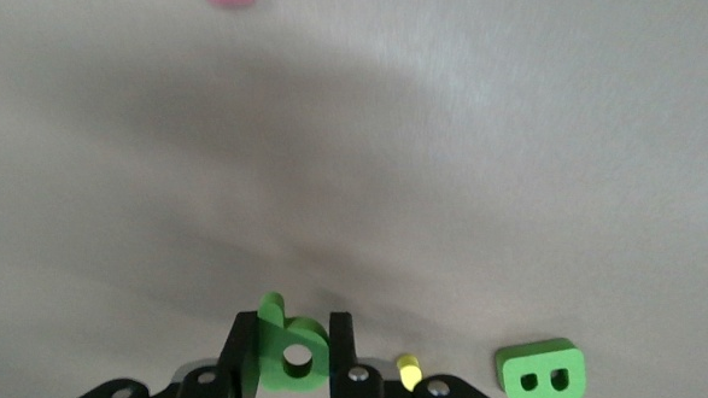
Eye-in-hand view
To face the yellow scrap at <409, 367> head-on, the hand should translate 4.9 centimetres to the right and 3.6 centimetres down.
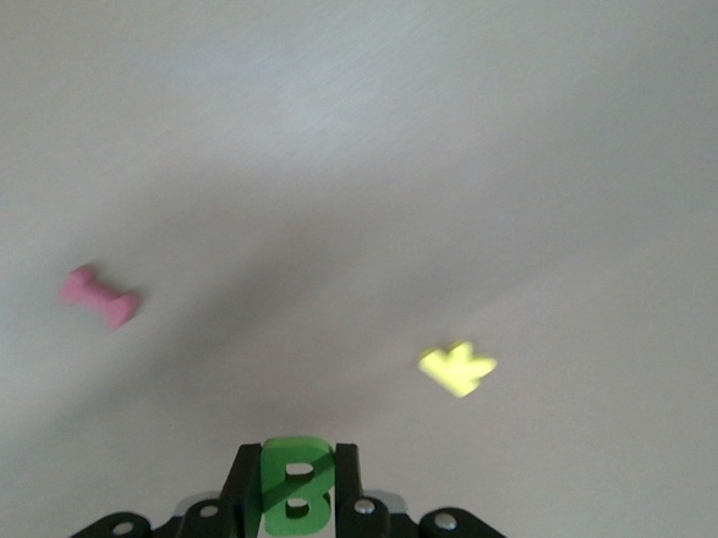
To face the pinkish-red letter head-on, the hand should translate 9.7 centimetres to the left and 5.2 centimetres up.
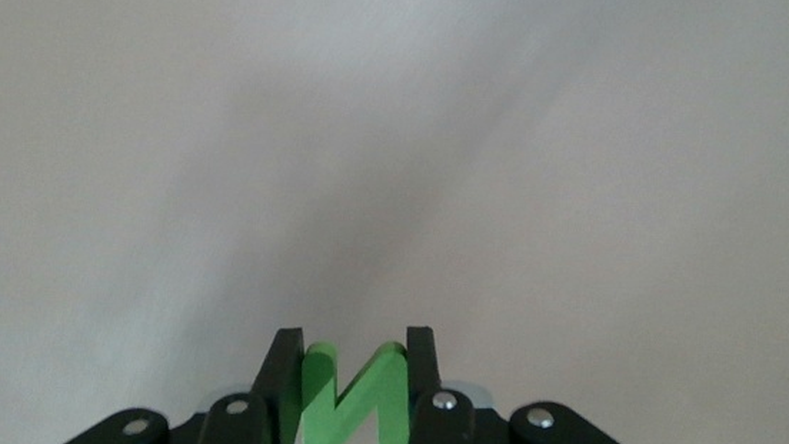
To face the green letter at <350, 401> head-on, the hand should translate 0.0 centimetres to the left and 0.5 centimetres down.
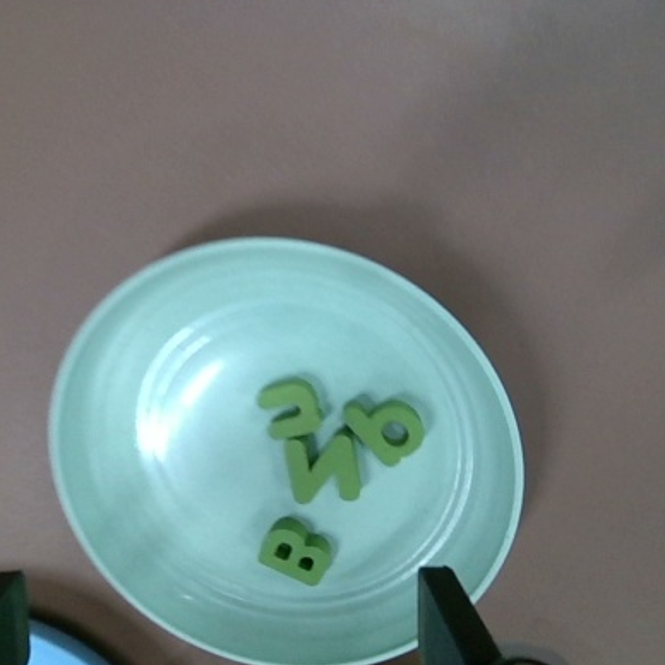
To face the green plate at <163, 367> head-on, the hand should translate 3.3 centimetres to the left and 3.1 centimetres up.
